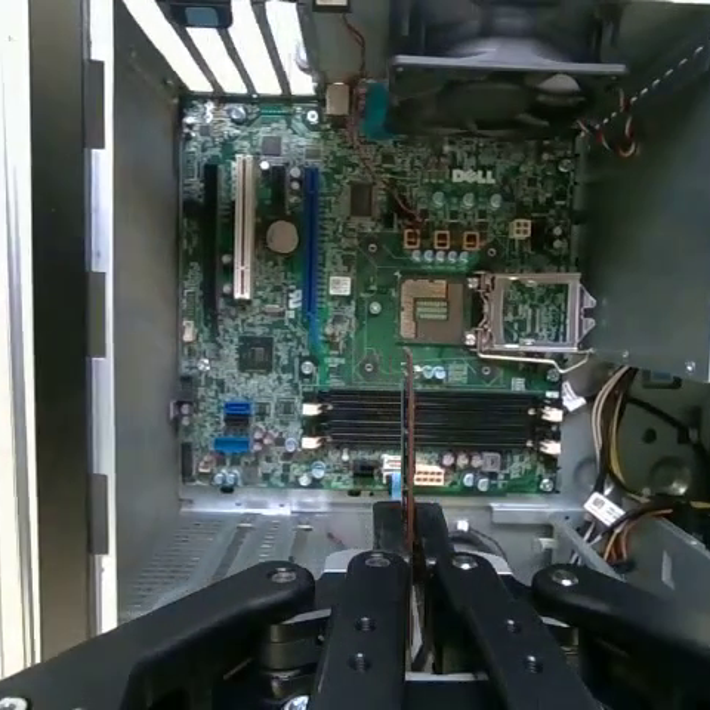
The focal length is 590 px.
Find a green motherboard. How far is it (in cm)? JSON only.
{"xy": [357, 244], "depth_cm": 36.7}
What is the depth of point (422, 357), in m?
0.373
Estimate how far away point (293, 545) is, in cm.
34.4
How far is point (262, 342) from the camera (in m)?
0.371
